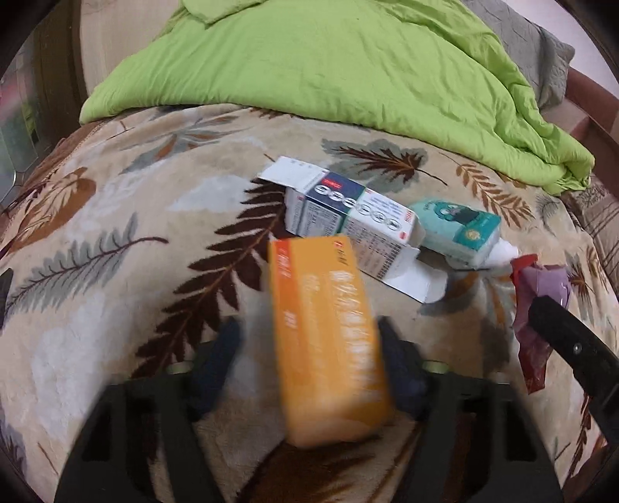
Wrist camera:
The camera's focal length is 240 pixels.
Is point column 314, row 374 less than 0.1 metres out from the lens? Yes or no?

Yes

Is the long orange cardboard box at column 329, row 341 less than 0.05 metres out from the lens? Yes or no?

No

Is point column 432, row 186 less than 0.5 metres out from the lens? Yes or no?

Yes

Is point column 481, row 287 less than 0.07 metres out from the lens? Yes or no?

No

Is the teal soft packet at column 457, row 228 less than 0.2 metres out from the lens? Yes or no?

Yes

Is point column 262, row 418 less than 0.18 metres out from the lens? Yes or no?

Yes

